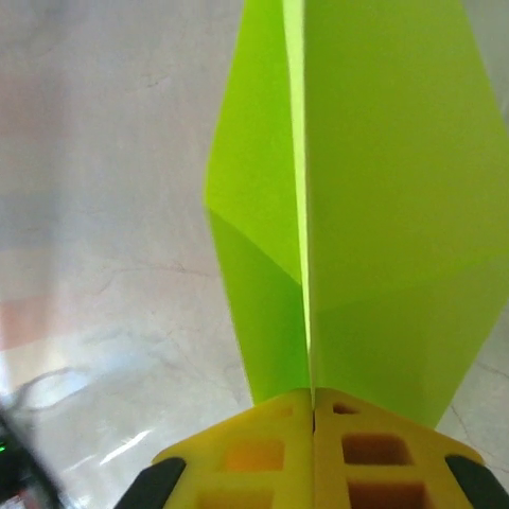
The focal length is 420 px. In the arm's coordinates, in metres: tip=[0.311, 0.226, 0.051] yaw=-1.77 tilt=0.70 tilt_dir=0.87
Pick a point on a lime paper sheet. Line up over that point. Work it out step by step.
Lime paper sheet: at (376, 230)
Spot straight below the gripper: (386, 361)
Offset right in the image ≈ -0.002 m
Offset up in the image ≈ 0.037 m
Image right, in the arm's axes = (cos(yaw), sin(yaw)) = (cos(-1.77), sin(-1.77)) = (-0.198, -0.980)
Image up, in the arm's axes = (-sin(yaw), cos(yaw)) = (0.980, -0.198)
Move = offset right · image right + offset up · image up = -0.002 · (-0.198, -0.980) + 0.037 · (0.980, -0.198) = (0.037, -0.005) m
Target = tip + move = (0.311, 0.226) + (0.037, -0.005) = (0.348, 0.221) m
Length of the move = √(0.037² + (-0.005)²) = 0.037 m
Lined up already (within 0.02 m)? 0.037 ≥ 0.02, so no
